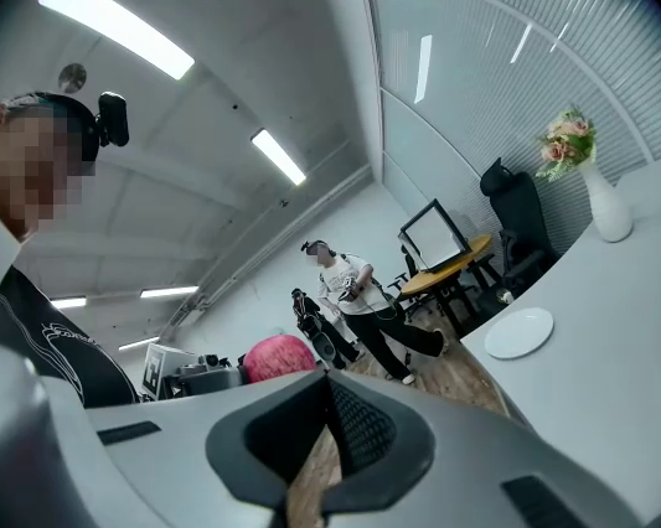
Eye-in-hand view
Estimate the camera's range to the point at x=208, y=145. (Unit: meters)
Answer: 2.312 meters
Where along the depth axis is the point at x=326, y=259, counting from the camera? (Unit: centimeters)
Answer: 189.2 centimeters
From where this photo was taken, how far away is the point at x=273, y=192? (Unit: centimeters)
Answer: 397.8 centimeters
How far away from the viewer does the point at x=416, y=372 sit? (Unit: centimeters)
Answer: 163.0 centimeters
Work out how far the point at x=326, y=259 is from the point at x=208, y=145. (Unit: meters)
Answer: 2.535 meters
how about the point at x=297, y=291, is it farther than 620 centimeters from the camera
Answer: no
